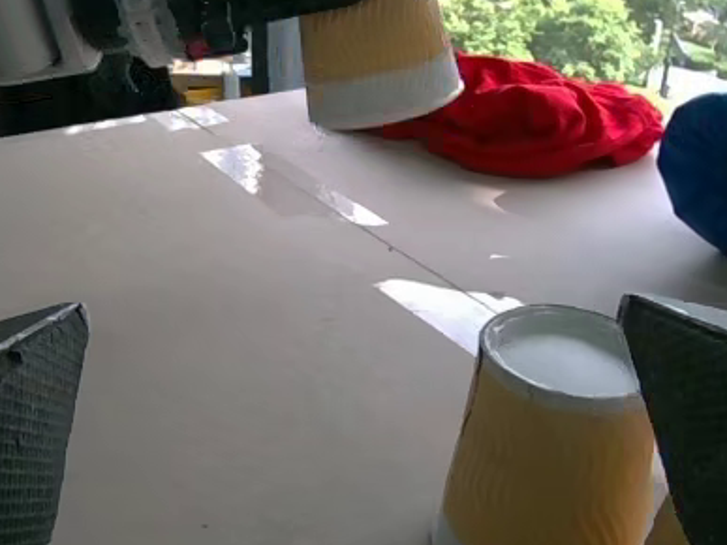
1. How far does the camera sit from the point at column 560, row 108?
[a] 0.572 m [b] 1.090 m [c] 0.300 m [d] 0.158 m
[a] 0.572 m
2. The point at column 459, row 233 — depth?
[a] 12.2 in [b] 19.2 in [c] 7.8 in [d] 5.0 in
[b] 19.2 in
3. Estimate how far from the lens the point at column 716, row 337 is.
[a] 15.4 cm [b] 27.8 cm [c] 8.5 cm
[c] 8.5 cm
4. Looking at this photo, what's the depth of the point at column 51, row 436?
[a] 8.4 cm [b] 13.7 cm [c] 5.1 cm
[a] 8.4 cm
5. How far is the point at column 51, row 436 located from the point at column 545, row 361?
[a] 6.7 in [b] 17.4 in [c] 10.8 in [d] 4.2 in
[a] 6.7 in
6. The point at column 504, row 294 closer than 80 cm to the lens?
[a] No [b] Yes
[b] Yes
